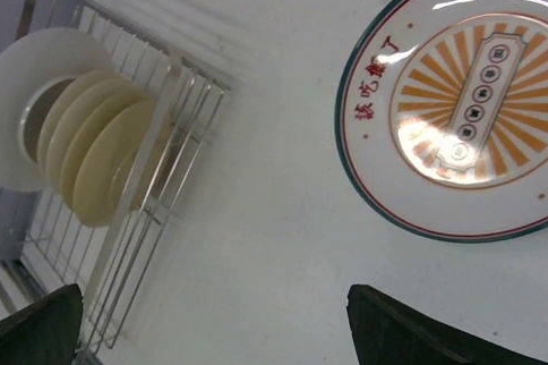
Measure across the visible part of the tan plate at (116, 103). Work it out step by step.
Physical size: about 12.3 cm
Edges: (60, 188), (130, 88)
Apparent size = sqrt((130 - 60)^2 + (188 - 88)^2) = 122 px
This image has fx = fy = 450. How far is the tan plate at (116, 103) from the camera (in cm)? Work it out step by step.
Depth = focal length * physical size / apparent size = 450 * 12.3 / 122 = 45.4 cm
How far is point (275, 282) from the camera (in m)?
0.444
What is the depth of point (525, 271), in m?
0.307
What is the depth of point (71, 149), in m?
0.419
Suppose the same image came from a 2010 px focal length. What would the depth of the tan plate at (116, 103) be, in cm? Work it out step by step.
Depth = focal length * physical size / apparent size = 2010 * 12.3 / 122 = 202.6 cm
